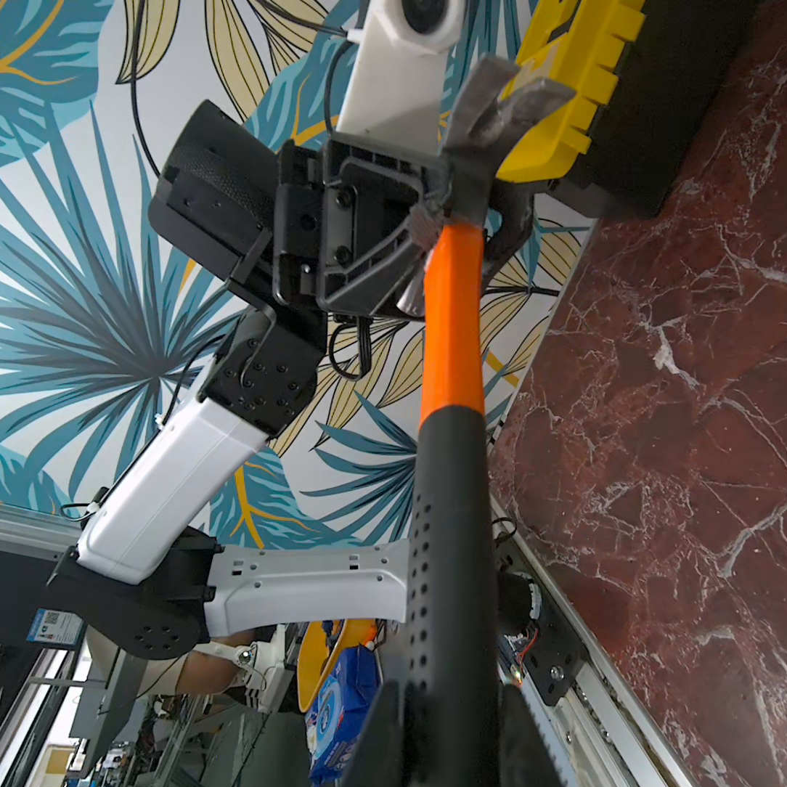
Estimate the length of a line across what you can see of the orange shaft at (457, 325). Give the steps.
Actual size ~ 1.4 cm
Edges: (426, 325), (479, 325)
Apparent size = 479 - 426 = 53 px
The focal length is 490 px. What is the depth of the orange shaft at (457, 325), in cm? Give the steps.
Depth = focal length * actual size / apparent size = 490 * 1.4 / 53 = 12.9 cm
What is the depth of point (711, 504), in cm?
40.3
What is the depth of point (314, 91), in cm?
58.9
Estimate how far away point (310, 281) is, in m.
0.220
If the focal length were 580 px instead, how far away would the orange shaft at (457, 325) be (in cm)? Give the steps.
Depth = focal length * actual size / apparent size = 580 * 1.4 / 53 = 15.3 cm
